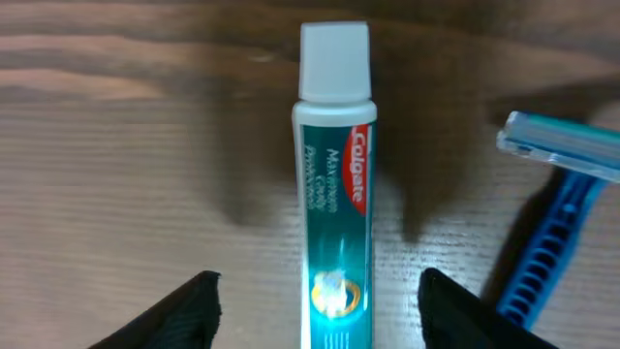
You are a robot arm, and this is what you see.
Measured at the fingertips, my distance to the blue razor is 81 millimetres.
